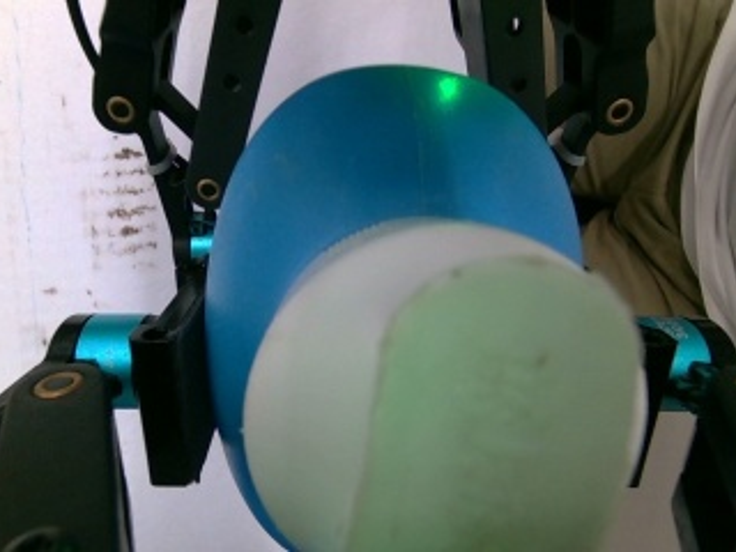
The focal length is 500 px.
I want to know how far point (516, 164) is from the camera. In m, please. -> 0.073 m.
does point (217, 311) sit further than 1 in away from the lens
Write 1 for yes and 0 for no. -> 1
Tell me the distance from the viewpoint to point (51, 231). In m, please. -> 0.284 m.
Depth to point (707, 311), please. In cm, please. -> 41.9 cm.
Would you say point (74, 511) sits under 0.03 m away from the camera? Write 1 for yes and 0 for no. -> 0
